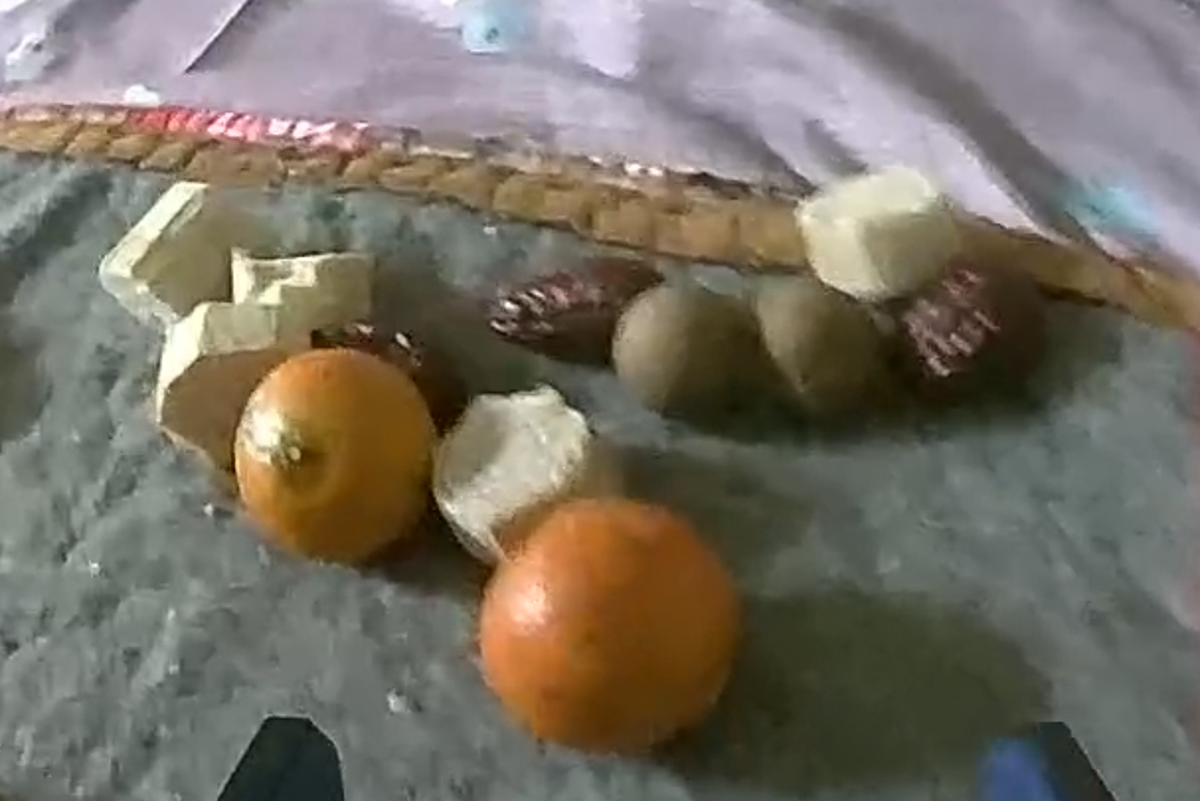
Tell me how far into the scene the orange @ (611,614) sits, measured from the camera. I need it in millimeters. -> roughly 153 millimeters
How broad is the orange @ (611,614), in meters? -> roughly 0.034 meters
